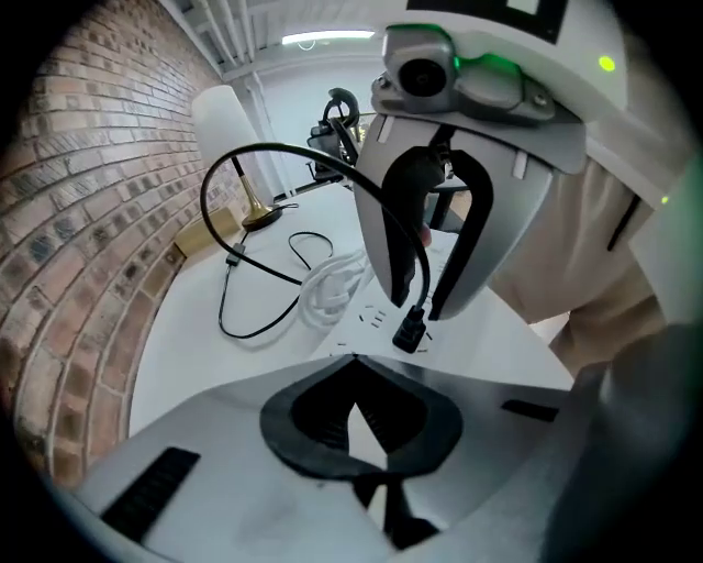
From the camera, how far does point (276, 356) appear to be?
0.529 ft

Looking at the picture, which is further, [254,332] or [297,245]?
[297,245]

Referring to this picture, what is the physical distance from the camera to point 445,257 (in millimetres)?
191

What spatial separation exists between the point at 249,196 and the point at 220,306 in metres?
0.336

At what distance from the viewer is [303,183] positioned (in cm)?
319.5

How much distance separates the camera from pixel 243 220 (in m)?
0.432

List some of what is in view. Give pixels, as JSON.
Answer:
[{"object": "coiled white cord", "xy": [330, 288]}]

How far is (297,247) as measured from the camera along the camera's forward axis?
0.308 m

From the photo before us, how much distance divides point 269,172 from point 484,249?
385.3 centimetres

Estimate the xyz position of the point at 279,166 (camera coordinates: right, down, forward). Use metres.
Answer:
(-1.457, -2.229, 2.791)

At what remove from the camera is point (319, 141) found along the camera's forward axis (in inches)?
87.29

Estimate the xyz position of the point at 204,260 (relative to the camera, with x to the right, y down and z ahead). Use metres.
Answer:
(-0.412, -0.050, 0.371)

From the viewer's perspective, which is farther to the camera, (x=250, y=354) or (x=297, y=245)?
(x=297, y=245)

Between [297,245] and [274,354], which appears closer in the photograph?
[274,354]

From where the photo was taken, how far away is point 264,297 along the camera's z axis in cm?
22.9

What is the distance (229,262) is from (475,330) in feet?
1.373

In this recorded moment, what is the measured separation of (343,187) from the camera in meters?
0.544

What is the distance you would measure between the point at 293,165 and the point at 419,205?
3769mm
